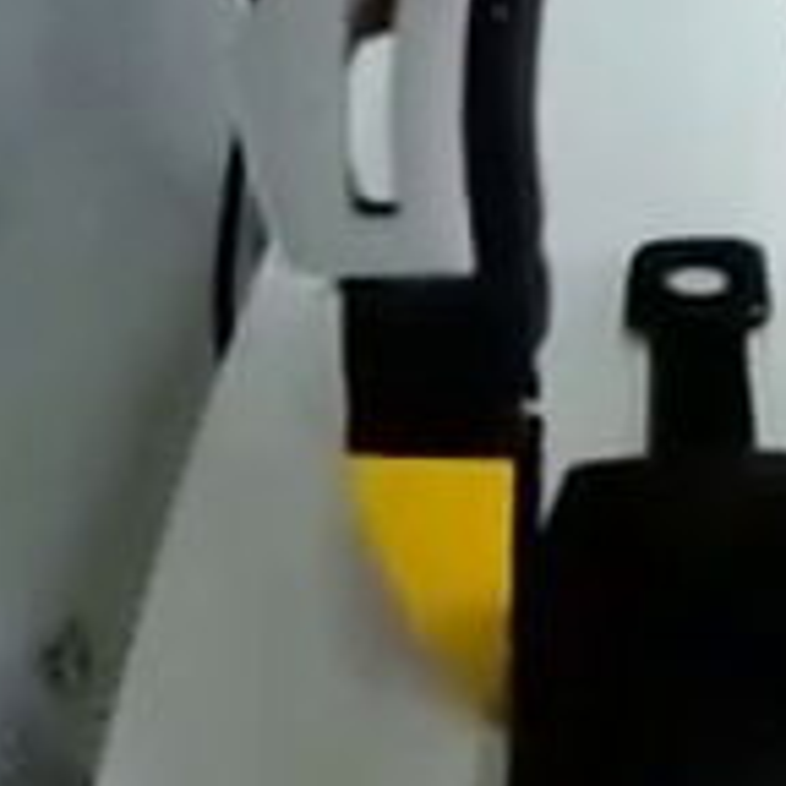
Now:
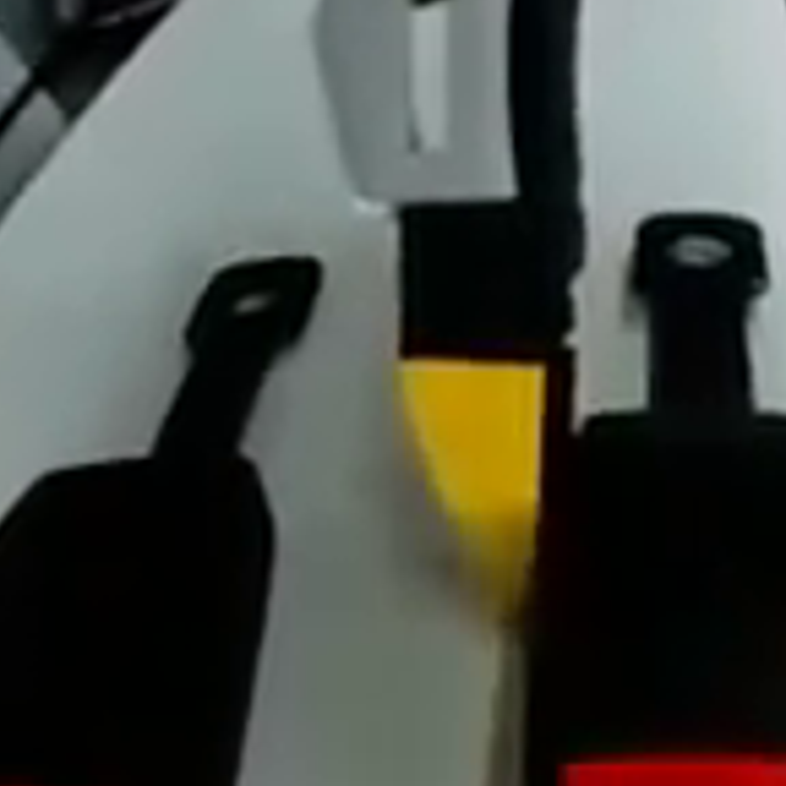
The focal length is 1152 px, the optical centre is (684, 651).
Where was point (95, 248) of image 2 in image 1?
hidden
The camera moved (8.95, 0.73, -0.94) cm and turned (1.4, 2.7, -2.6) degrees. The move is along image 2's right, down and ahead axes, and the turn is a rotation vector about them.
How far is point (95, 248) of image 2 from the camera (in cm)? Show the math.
Match in image 1: hidden, so can't triangulate
Depth by eye: about 26.0 cm
